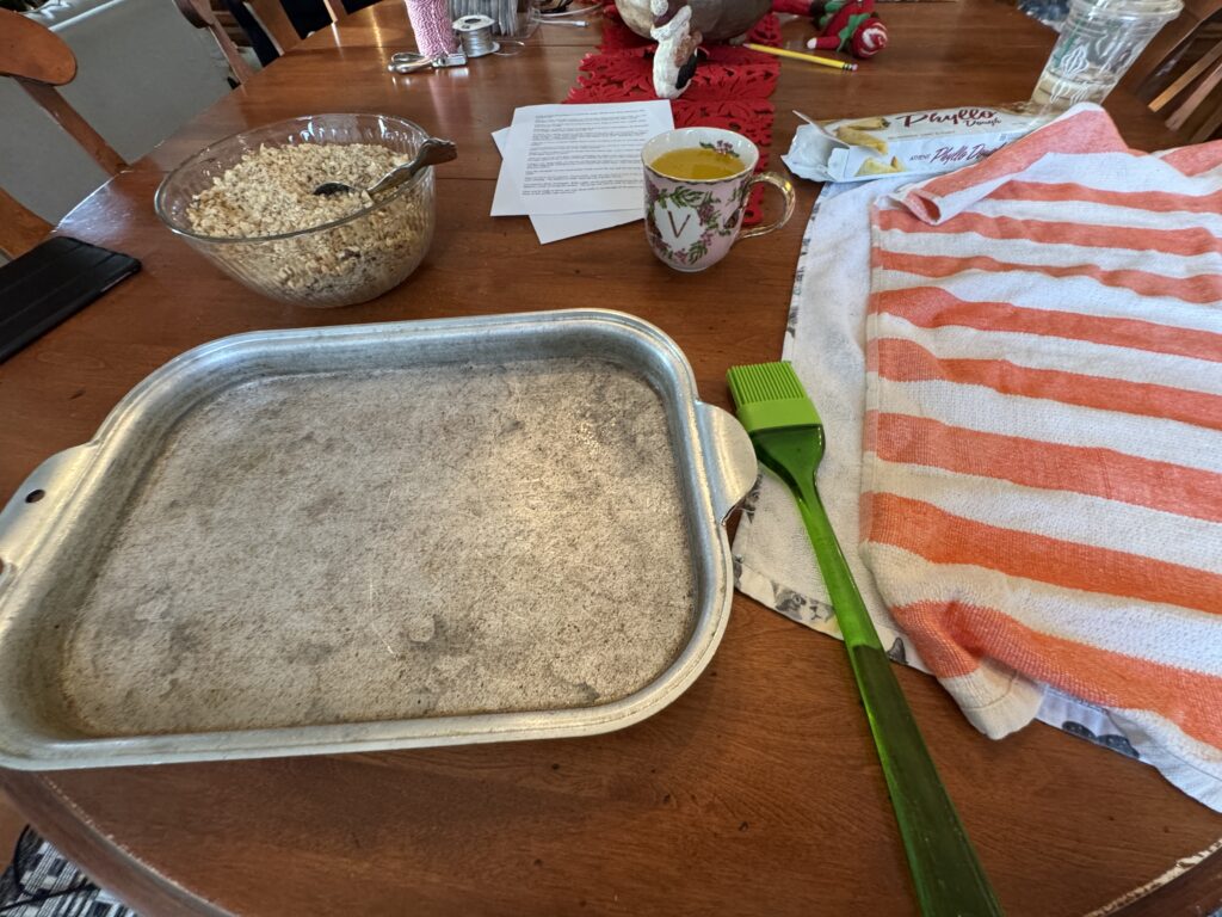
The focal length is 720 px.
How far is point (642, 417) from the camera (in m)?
0.56
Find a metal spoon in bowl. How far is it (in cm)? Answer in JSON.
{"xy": [400, 171], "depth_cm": 61.9}
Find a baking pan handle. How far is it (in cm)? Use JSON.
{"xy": [726, 457], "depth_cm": 47.3}
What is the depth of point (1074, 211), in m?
0.66
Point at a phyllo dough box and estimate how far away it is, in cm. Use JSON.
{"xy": [902, 142], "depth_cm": 69.2}
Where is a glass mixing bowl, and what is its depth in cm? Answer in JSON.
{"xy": [323, 246], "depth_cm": 57.7}
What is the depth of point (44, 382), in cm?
58.5
